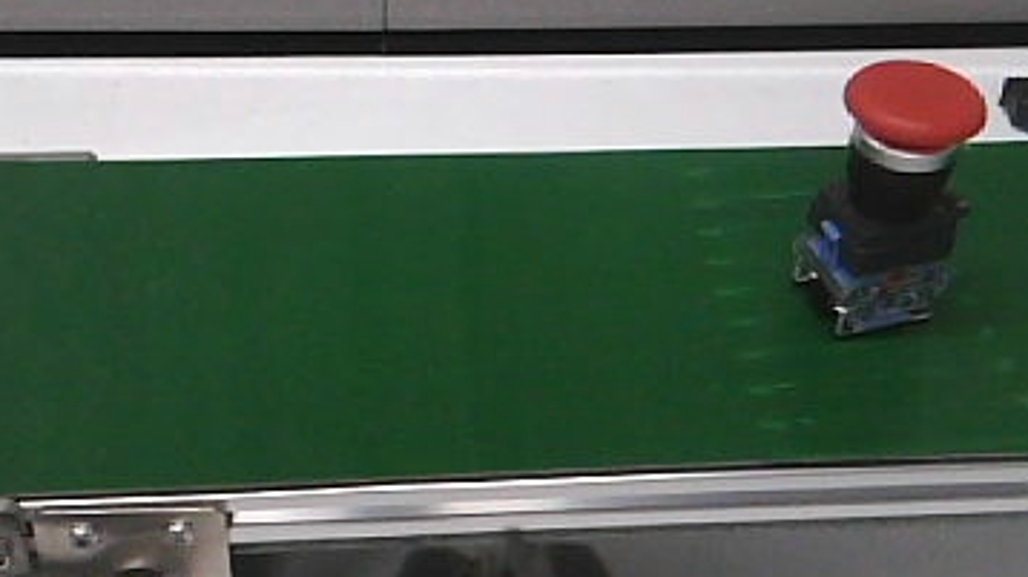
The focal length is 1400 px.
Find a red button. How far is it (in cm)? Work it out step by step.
Position in the image: (908, 104)
Edges: (845, 106), (983, 106)
Span in the image = 983 - 845 = 138 px
True span ≈ 3.6 cm
Depth = focal length * true span / span in the image = 1400 * 3.6 / 138 = 36.5 cm
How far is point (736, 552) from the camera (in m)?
0.445
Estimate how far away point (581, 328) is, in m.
0.418
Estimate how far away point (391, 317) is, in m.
0.421
